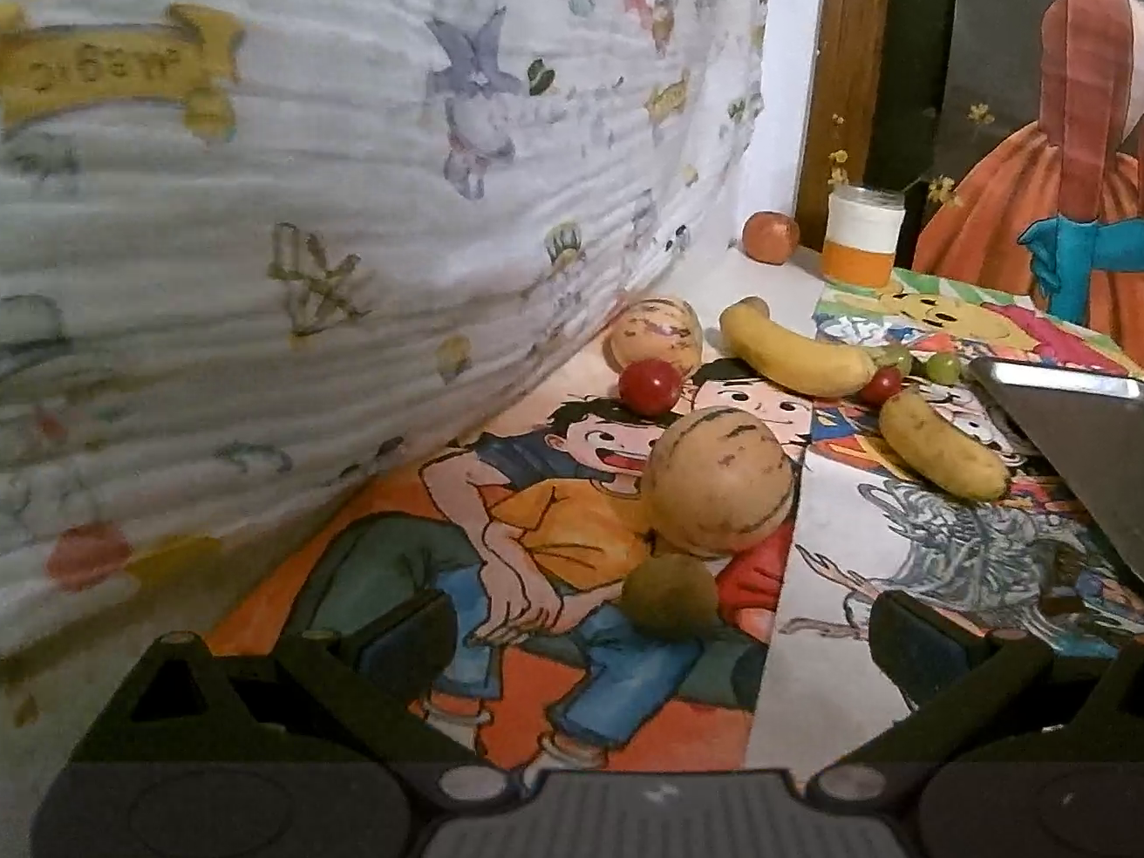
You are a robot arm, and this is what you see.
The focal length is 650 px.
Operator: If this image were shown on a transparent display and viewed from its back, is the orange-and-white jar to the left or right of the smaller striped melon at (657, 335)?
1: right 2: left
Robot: 2
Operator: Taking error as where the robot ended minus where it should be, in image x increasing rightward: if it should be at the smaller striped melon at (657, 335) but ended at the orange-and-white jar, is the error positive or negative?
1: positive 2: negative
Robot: 1
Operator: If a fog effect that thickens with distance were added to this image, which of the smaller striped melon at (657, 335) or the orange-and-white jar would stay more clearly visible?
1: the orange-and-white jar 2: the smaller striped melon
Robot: 2
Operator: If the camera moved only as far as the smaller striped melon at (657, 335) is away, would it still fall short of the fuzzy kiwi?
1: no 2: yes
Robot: 1
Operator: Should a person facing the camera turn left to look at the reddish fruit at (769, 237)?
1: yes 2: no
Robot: 1
